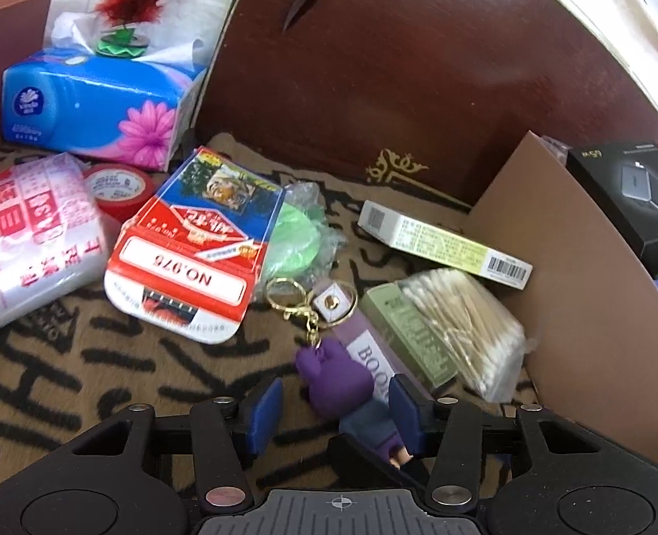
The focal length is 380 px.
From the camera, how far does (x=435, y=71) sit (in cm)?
27.7

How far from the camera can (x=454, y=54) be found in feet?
0.876

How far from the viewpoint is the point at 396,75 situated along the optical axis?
0.279 metres

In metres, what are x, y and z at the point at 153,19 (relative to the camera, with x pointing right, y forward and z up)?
(-0.127, 0.213, 0.180)

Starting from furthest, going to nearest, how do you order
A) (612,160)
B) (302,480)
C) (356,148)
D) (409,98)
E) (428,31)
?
(356,148) → (409,98) → (428,31) → (612,160) → (302,480)

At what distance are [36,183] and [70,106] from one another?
0.295 ft

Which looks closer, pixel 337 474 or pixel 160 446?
pixel 160 446

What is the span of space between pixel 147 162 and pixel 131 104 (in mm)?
41

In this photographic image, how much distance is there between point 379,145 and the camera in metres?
0.321

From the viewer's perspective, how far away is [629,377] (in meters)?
0.169

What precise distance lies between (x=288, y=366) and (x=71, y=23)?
0.916ft

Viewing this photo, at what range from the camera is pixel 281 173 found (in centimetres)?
29.6

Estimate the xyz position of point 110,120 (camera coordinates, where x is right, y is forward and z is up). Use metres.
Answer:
(-0.135, 0.199, 0.093)

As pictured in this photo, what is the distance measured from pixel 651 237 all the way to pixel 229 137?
11.82 inches

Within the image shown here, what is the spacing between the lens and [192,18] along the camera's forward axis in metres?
0.237

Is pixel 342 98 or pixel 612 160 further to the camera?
pixel 342 98

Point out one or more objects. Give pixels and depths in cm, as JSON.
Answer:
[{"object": "red card pack", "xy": [194, 247], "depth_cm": 15.2}, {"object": "tissue pack", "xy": [101, 107], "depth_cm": 19.2}, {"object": "purple doll keychain", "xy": [338, 381], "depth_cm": 15.2}, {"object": "cardboard container", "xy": [596, 324], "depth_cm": 20.1}, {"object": "long yellow box", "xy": [446, 241], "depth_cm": 23.5}]

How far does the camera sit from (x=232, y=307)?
144 mm
